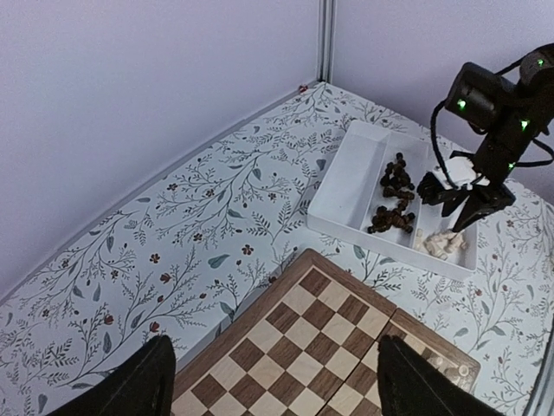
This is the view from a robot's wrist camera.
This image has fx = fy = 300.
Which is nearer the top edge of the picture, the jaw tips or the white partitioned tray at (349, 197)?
the white partitioned tray at (349, 197)
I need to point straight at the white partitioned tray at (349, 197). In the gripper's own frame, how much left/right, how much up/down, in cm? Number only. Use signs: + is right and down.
[+12.2, +10.8]
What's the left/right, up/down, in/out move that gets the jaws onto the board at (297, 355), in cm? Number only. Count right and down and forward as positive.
[+2.5, +19.5, +13.6]
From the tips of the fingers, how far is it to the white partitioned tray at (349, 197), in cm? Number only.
40.7
